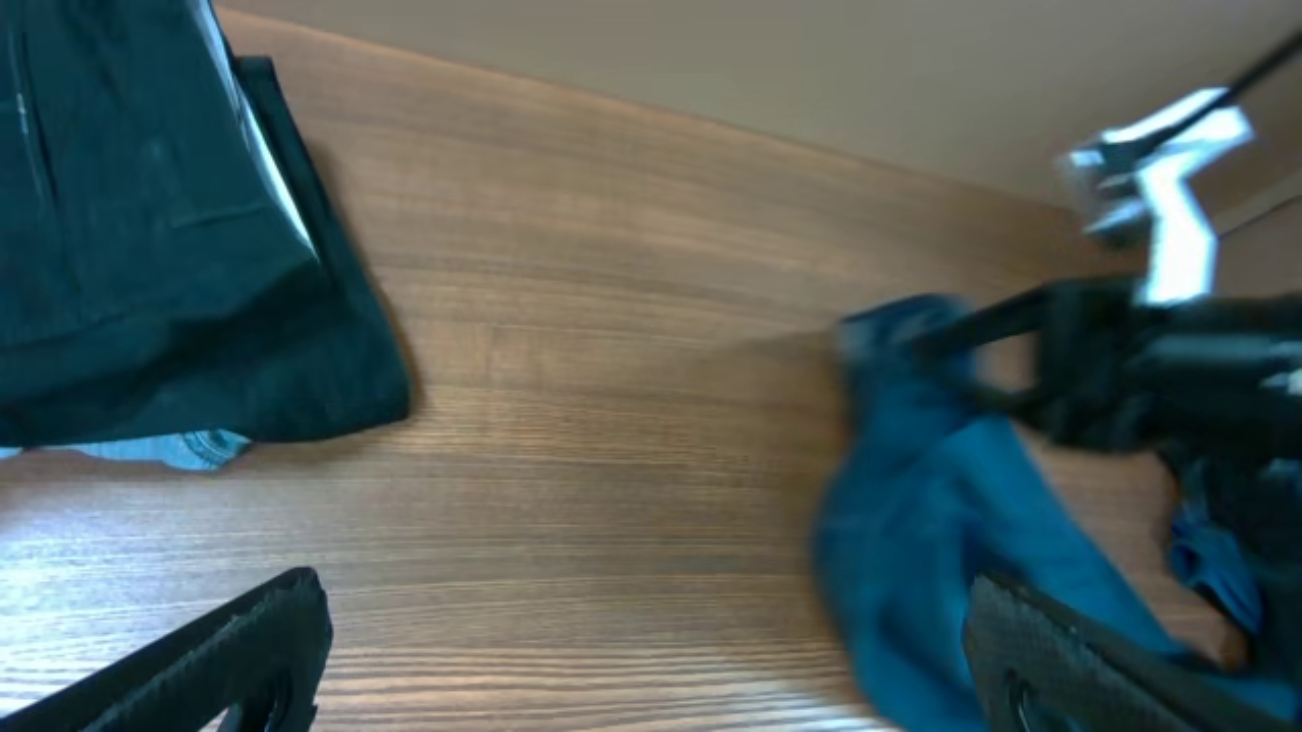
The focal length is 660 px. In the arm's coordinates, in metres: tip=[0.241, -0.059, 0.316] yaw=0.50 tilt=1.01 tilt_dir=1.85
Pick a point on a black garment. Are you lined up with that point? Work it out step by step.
Black garment: at (188, 326)
Going straight down, the gripper lands at: (448, 701)
Offset right in the picture: about -0.162 m
Offset up in the picture: about 0.161 m
Picture right, in the arm's axes = (cos(yaw), sin(yaw)) = (cos(0.50), sin(0.50)) = (0.878, 0.479)
Picture up, in the arm's axes = (-sin(yaw), cos(yaw)) = (-0.479, 0.878)
Move = offset right * picture right + offset up * picture up = -0.162 * (0.878, 0.479) + 0.161 * (-0.479, 0.878) = (-0.219, 0.064) m
New position = tip + move = (0.241, -0.059) + (-0.219, 0.064) = (0.022, 0.005) m
Length of the move = sqrt((-0.219)^2 + 0.064^2) = 0.228 m
Lined up (within 0.02 m)? 0.228 >= 0.02, so no
